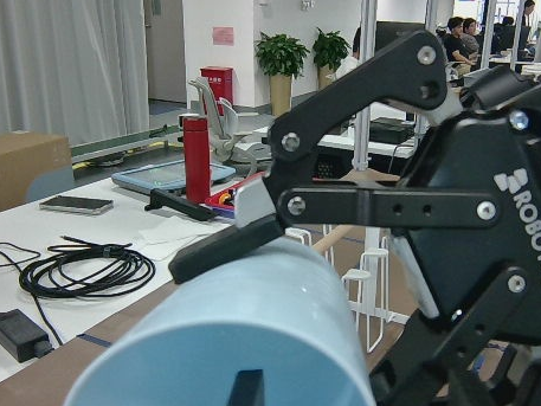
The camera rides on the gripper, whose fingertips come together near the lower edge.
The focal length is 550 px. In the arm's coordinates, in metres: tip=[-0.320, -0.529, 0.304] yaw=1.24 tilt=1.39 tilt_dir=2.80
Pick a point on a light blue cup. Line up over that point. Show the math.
Light blue cup: at (269, 311)
Spot straight below the gripper: (363, 398)
Gap right in the image ≈ -0.026 m
Gap up in the image ≈ -0.019 m, ignoring height (the point only appears above the landing spot because of the viewpoint)
Image right, in the arm's axes = (cos(yaw), sin(yaw)) = (cos(1.24), sin(1.24)) = (0.325, 0.946)
Image up, in the arm's axes = (-sin(yaw), cos(yaw)) = (-0.946, 0.325)
Move = gap right · image right + gap up · image up = -0.026 · (0.325, 0.946) + (-0.019) · (-0.946, 0.325) = (0.010, -0.031) m
Goal = tip + move = (-0.320, -0.529) + (0.010, -0.031) = (-0.310, -0.560) m
Distance to move = √(0.010² + (-0.031)²) = 0.033 m
Already lined up (within 0.02 m)? 0.033 ≥ 0.02, so no
